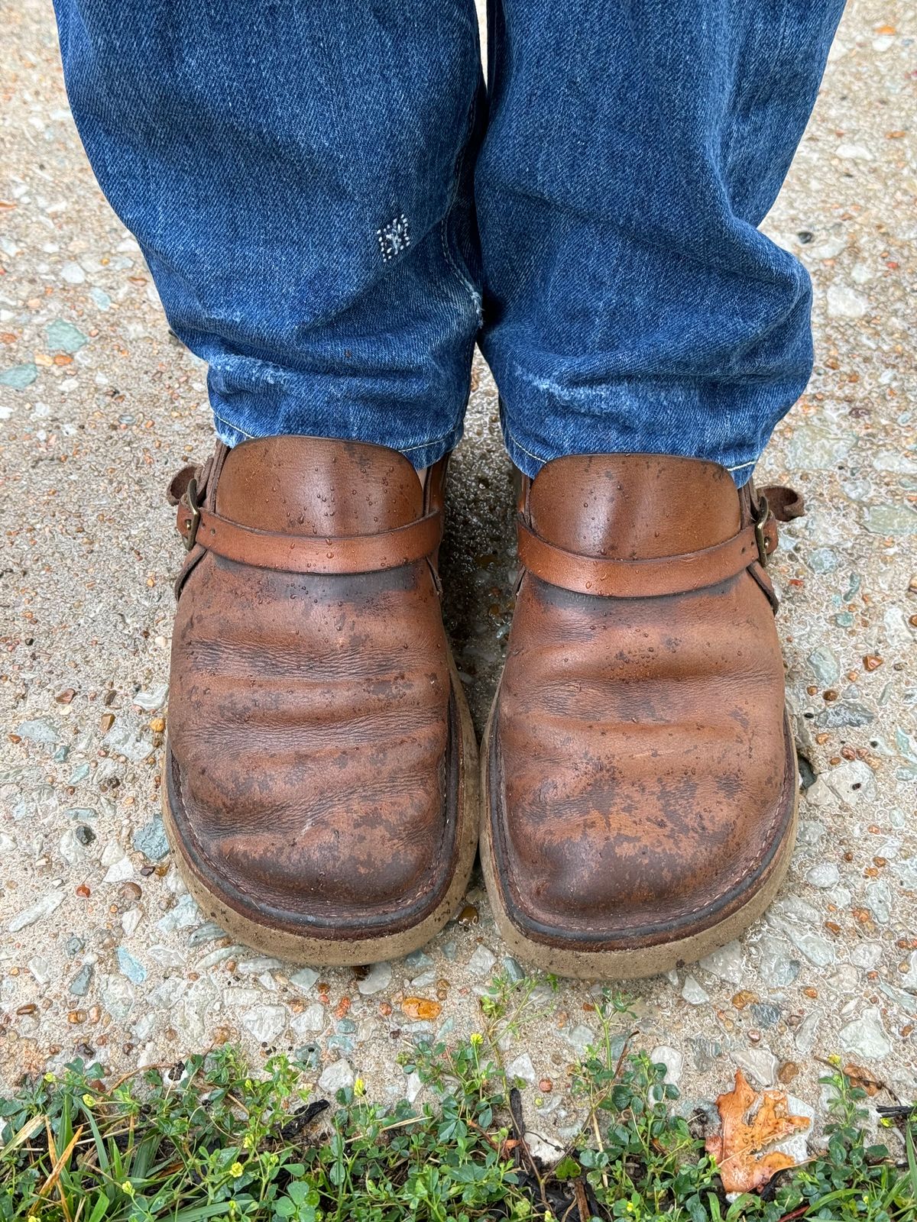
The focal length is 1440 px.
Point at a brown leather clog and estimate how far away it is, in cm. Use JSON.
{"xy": [636, 719], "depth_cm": 51.2}
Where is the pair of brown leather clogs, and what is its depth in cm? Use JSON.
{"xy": [393, 735], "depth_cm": 51.3}
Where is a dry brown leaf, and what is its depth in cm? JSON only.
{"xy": [751, 1136], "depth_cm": 48.9}
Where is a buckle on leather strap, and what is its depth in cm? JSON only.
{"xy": [193, 515], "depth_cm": 55.6}
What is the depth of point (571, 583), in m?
0.520
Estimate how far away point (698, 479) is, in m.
0.515
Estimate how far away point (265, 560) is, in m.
0.523
